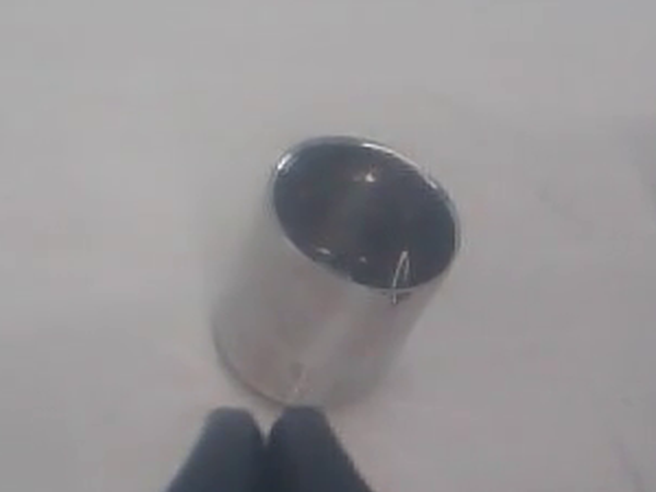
Tell me by how much the spot at column 469, row 114 is farther from the camera than the spot at column 71, row 226. [centimeters]
11.4
depth from camera for the spot at column 624, row 224
[centimeters]
51.9
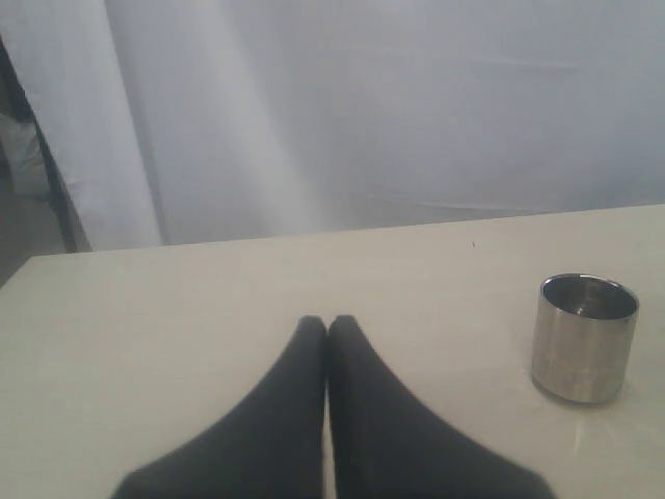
Tell me by how much the white curtain near column 363, row 103 is farther from the camera than the steel cup near column 585, row 338. [centimeters]
46.4
depth from camera for the spot at column 501, row 28
[centimeters]
80.1
